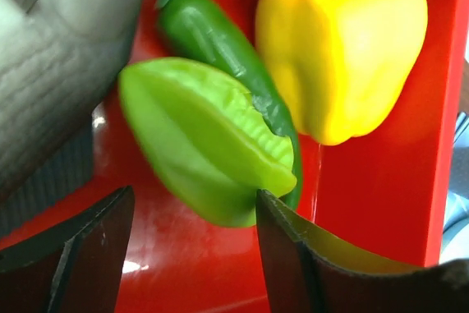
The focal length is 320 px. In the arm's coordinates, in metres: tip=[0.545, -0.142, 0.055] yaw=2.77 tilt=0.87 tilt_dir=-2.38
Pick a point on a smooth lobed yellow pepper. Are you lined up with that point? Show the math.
Smooth lobed yellow pepper: at (338, 43)
Where the gripper would land if it went straight down: (193, 197)
Error right in the image ~ 0.054 m
Error up in the image ~ 0.070 m
Image right, in the arm's axes = (cos(yaw), sin(yaw)) = (cos(2.77), sin(2.77)) = (-0.932, 0.363)
Image up, in the arm's axes = (-sin(yaw), cos(yaw)) = (-0.363, -0.932)
Move = error right * image right + error up * image up = 0.054 * (-0.932, 0.363) + 0.070 * (-0.363, -0.932) = (-0.076, -0.046) m
Goal = tip + move = (0.545, -0.142) + (-0.076, -0.046) = (0.469, -0.188) m
Distance to move = sqrt((-0.076)**2 + (-0.046)**2) = 0.089 m
Lined up (within 0.02 m)? 0.089 >= 0.02, so no
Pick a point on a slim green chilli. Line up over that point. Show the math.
Slim green chilli: at (218, 39)
Where the gripper would land if it went straight down: (193, 197)
Error right in the image ~ 0.010 m
Error up in the image ~ 0.073 m
Image right, in the arm's axes = (cos(yaw), sin(yaw)) = (cos(2.77), sin(2.77)) = (-0.932, 0.363)
Image up, in the arm's axes = (-sin(yaw), cos(yaw)) = (-0.363, -0.932)
Move = error right * image right + error up * image up = 0.010 * (-0.932, 0.363) + 0.073 * (-0.363, -0.932) = (-0.036, -0.064) m
Goal = tip + move = (0.545, -0.142) + (-0.036, -0.064) = (0.509, -0.206) m
Distance to move = sqrt((-0.036)**2 + (-0.064)**2) = 0.073 m
Lined up already (within 0.02 m)? 0.073 >= 0.02, so no
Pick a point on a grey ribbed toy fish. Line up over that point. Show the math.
Grey ribbed toy fish: at (25, 94)
Where the gripper would land if it went straight down: (193, 197)
Error right in the image ~ -0.067 m
Error up in the image ~ 0.045 m
Image right, in the arm's axes = (cos(yaw), sin(yaw)) = (cos(2.77), sin(2.77)) = (-0.932, 0.363)
Image up, in the arm's axes = (-sin(yaw), cos(yaw)) = (-0.363, -0.932)
Move = error right * image right + error up * image up = -0.067 * (-0.932, 0.363) + 0.045 * (-0.363, -0.932) = (0.046, -0.066) m
Goal = tip + move = (0.545, -0.142) + (0.046, -0.066) = (0.591, -0.208) m
Distance to move = sqrt(0.046**2 + (-0.066)**2) = 0.080 m
Lined up already (within 0.02 m)? 0.080 >= 0.02, so no
